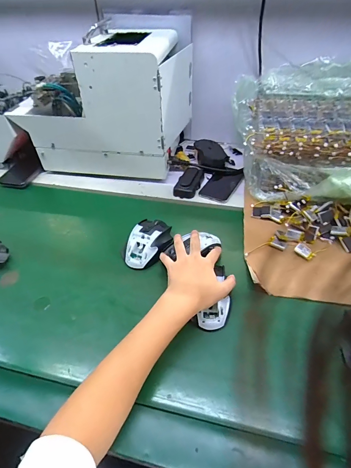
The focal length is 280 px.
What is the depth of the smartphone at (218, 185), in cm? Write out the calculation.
Edge pixels: (242, 171), (216, 202)
Physical size across the line of sight: about 9.5 cm
Size in pixels = sqrt((242 - 216)^2 + (202 - 171)^2) = 40 px
Distance = focal length * physical size / size in pixels = 280 * 9.5 / 40 = 66.5 cm
